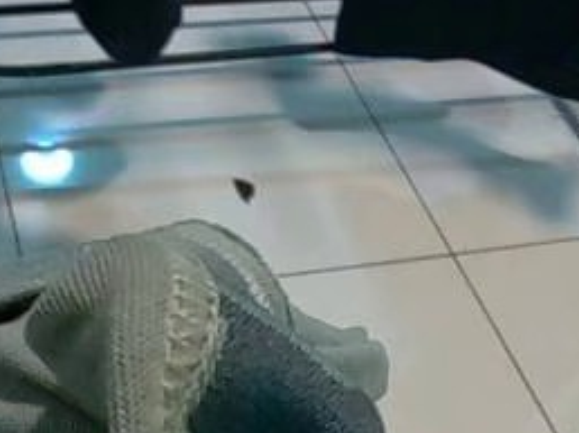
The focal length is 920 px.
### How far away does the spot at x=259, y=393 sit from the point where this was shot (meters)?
approximately 0.082 meters

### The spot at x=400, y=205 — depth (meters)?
approximately 1.195 meters

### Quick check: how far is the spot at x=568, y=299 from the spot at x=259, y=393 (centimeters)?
approximately 113.4 centimeters

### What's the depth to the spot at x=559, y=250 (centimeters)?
approximately 121.4 centimeters

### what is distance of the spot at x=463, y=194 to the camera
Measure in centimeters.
approximately 123.9 centimeters

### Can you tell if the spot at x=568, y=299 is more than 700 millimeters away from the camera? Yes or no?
yes

